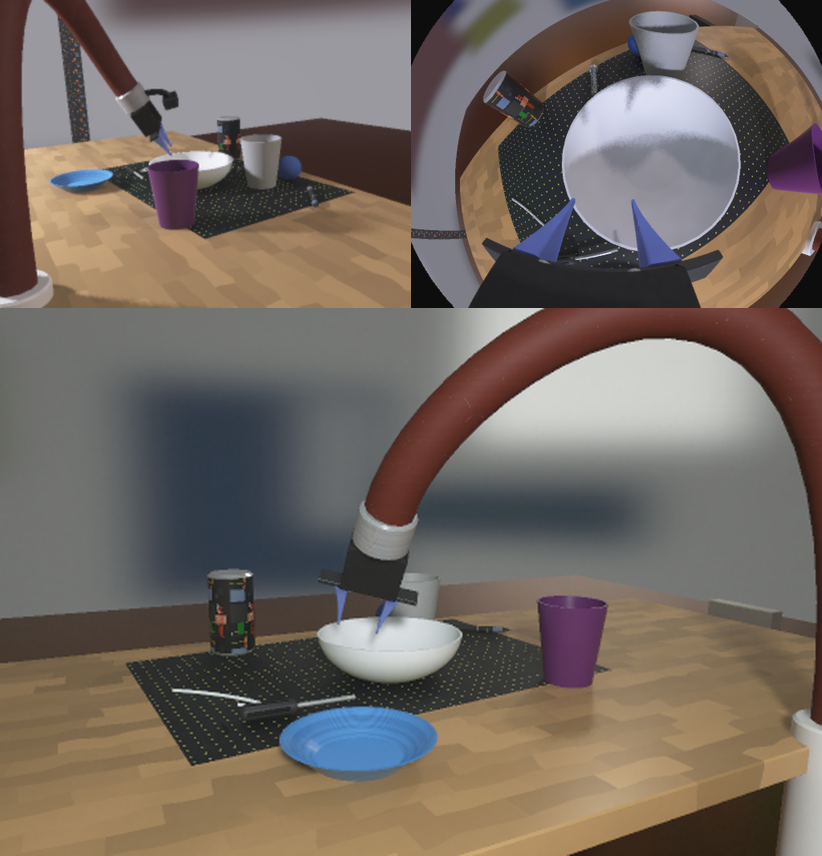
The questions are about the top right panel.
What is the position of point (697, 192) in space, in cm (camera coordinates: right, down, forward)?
(9.7, 4.6, 14.4)

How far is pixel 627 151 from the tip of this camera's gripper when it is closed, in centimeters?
9.4

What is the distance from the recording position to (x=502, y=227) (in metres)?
0.217

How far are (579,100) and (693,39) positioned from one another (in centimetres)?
21.0

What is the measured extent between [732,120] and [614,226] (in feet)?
0.769

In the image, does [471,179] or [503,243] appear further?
[471,179]

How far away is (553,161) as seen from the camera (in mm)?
219

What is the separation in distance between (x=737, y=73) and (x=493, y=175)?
623 mm

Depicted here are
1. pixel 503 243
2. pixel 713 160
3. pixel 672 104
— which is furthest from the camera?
pixel 503 243

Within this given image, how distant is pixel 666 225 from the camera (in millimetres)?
136

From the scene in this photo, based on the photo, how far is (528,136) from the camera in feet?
0.823

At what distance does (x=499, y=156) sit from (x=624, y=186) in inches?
12.64

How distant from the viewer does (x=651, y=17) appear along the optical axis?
133 mm

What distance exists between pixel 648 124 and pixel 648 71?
87 millimetres

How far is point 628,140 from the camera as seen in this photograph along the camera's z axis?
0.193 m

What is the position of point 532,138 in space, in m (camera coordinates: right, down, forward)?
(-0.170, -0.030, 0.245)

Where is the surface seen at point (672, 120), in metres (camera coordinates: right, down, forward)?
(0.077, -0.047, 0.178)

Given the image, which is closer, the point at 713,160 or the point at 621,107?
the point at 713,160

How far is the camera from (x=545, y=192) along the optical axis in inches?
8.23

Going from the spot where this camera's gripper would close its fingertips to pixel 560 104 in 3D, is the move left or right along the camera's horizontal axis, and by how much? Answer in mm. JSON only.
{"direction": "left", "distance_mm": 99}

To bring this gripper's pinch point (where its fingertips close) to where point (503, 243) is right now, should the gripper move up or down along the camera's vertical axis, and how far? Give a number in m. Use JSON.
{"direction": "down", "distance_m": 0.177}

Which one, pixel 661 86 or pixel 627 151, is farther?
pixel 627 151

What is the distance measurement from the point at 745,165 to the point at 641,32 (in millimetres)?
232

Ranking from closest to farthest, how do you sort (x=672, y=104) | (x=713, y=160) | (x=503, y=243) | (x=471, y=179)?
(x=713, y=160), (x=672, y=104), (x=503, y=243), (x=471, y=179)

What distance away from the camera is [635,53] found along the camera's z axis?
0.712ft

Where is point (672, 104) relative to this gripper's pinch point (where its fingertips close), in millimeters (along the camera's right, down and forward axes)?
(87, -106, 59)

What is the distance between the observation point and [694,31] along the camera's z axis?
0.316 ft
